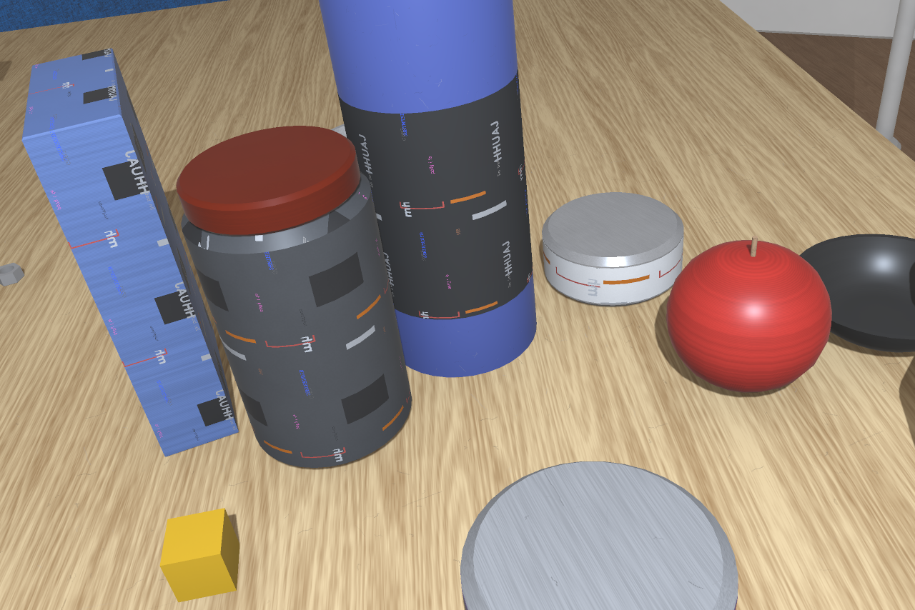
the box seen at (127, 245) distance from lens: 0.367 m
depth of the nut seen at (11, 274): 0.594 m
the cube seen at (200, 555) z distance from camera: 0.347 m
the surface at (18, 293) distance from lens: 0.586 m
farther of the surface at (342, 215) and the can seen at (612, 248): the can seen at (612, 248)
